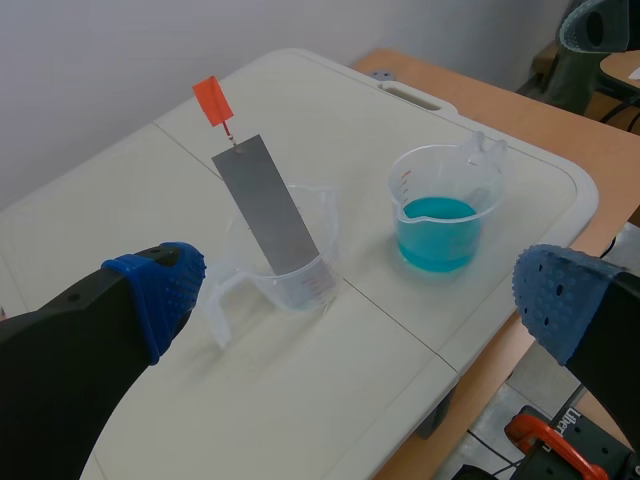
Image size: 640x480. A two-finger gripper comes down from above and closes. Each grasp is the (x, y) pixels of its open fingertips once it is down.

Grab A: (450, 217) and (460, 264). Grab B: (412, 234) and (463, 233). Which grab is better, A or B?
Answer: A

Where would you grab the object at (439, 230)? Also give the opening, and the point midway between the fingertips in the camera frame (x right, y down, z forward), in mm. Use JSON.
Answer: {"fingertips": [[385, 234], [492, 233]], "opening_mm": 89, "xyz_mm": [98, -12, 337]}

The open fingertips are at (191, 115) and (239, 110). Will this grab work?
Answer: Yes

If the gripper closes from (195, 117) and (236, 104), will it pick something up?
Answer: Yes

